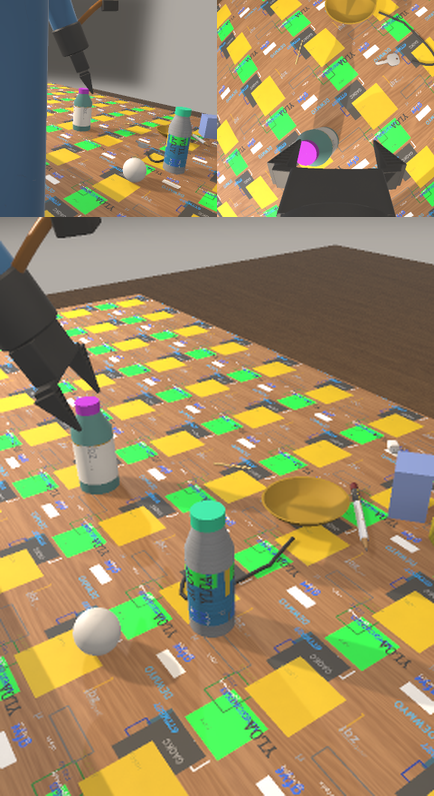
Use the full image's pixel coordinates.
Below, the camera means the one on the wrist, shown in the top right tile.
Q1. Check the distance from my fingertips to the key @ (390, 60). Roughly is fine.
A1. 0.20m

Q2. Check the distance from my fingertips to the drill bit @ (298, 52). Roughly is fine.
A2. 0.22m

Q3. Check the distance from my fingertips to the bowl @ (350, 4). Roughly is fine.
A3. 0.29m

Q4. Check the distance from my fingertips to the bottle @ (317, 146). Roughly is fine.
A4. 0.03m

